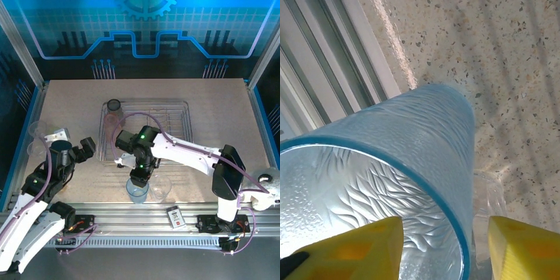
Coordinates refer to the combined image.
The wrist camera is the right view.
How far is the blue cup seen at (400, 157) from the fingertips, broken down into sideways, up-down and forward-back? [mm] Digits only. Count right and up and forward as positive. (-13, +40, -13)
Does the aluminium rail seen at (330, 64) sit on the left-hand side of the gripper in this picture? yes
Would moving the gripper 200 mm in its pointing direction leave it still before the aluminium rail seen at (330, 64)? no
